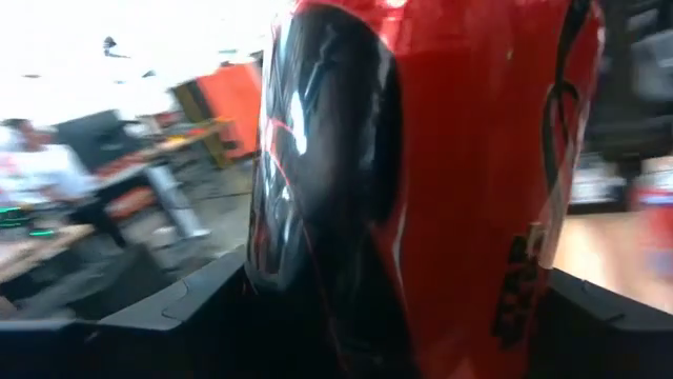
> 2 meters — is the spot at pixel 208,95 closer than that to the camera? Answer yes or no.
No.
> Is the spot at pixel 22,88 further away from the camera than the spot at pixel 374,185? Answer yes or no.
Yes.
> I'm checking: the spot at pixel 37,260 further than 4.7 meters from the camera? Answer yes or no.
No.
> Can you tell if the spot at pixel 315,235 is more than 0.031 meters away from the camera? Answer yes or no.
Yes.
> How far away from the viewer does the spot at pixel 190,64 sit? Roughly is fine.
The range from the camera to the spot at pixel 190,64 is 4.4 meters.
